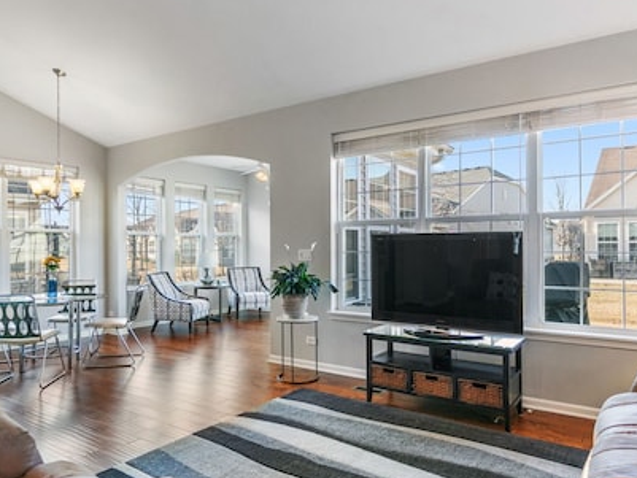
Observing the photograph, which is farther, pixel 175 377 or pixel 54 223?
pixel 54 223

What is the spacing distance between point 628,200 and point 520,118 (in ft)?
3.18

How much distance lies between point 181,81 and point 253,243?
4.80 metres

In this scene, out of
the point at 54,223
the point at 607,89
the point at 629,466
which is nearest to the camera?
the point at 629,466

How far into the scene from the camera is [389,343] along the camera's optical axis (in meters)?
3.85

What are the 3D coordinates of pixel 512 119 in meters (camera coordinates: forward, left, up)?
(3.83, -1.51, 0.93)

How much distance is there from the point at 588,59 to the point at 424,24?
118 cm

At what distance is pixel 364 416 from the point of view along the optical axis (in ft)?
11.3

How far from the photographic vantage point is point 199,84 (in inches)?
188

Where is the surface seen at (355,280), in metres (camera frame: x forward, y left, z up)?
(4.76, -0.35, -0.41)

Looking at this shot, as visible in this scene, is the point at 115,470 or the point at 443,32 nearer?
the point at 115,470

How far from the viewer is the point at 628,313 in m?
3.51

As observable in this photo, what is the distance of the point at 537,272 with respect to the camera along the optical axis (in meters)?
3.80

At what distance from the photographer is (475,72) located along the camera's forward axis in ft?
12.9

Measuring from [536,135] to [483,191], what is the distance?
0.57 metres

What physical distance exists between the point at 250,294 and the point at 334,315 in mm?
3809

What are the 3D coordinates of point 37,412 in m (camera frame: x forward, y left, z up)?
(3.56, 2.14, -1.31)

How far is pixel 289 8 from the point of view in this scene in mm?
3559

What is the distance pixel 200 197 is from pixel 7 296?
146 inches

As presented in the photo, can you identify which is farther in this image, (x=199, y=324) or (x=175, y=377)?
(x=199, y=324)

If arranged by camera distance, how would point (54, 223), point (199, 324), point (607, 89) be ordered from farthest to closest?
point (199, 324) > point (54, 223) > point (607, 89)

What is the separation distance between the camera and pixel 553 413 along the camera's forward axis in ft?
11.8

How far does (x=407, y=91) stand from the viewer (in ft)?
14.0
